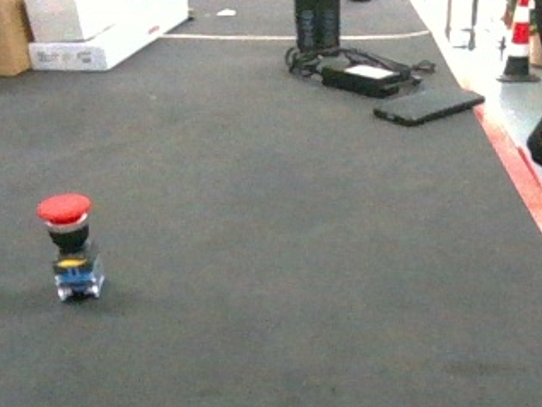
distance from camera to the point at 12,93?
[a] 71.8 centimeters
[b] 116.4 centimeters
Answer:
[b] 116.4 centimeters
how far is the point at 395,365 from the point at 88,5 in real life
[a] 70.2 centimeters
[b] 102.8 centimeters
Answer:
[b] 102.8 centimeters
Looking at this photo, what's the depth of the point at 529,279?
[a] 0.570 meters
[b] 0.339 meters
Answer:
[a] 0.570 meters
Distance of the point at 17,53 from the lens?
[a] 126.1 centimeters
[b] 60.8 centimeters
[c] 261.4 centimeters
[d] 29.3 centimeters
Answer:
[a] 126.1 centimeters
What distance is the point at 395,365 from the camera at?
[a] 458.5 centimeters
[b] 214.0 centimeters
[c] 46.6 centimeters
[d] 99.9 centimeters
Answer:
[c] 46.6 centimeters
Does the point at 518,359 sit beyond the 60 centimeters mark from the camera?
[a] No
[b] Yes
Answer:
[a] No
